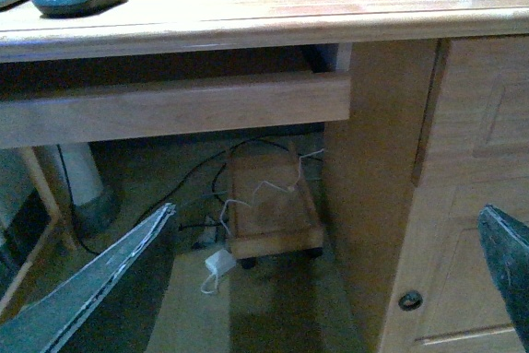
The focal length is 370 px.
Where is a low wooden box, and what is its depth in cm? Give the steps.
Location: (279, 223)
Endpoints: (229, 209), (311, 197)
Size in the image = √((311 - 229)² + (209 - 197)²) = 83 px
Physical size ≈ 23.7 cm
Distance = focal length · physical size / size in the image = 370 · 23.7 / 83 = 105.7 cm
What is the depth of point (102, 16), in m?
0.333
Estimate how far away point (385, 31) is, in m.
0.326
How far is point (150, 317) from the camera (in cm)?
8.5
